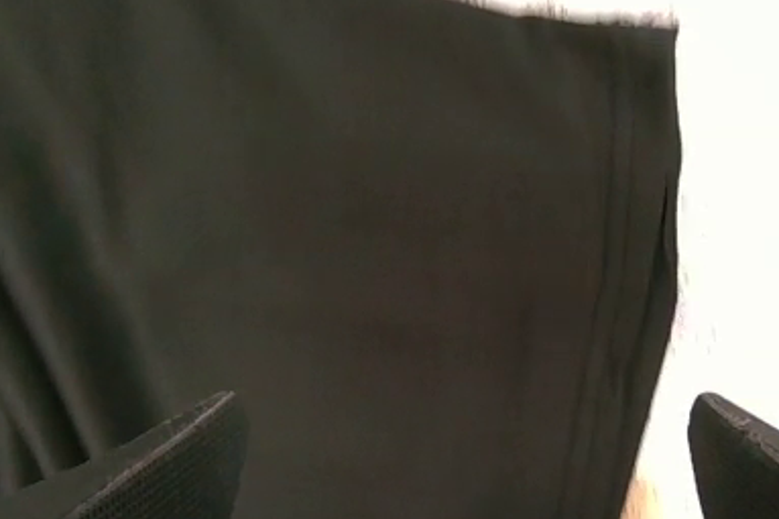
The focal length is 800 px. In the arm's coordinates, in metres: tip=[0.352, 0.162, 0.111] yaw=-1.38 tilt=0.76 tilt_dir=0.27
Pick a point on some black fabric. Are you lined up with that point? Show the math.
Black fabric: at (135, 180)
Going straight down, the gripper lands at: (495, 336)
Gap right in the image ≈ -0.111 m
Gap up in the image ≈ 0.048 m
Image right, in the arm's axes = (cos(yaw), sin(yaw)) = (cos(-1.38), sin(-1.38)) = (0.190, -0.982)
Image up, in the arm's axes = (-sin(yaw), cos(yaw)) = (0.982, 0.190)
Move = gap right × image right + gap up × image up = -0.111 × (0.190, -0.982) + 0.048 × (0.982, 0.190) = (0.026, 0.118) m
Goal = tip + move = (0.352, 0.162) + (0.026, 0.118) = (0.378, 0.280) m
Distance to move = √(0.026² + 0.118²) = 0.121 m
Lined up (within 0.02 m)? 0.121 ≥ 0.02, so no
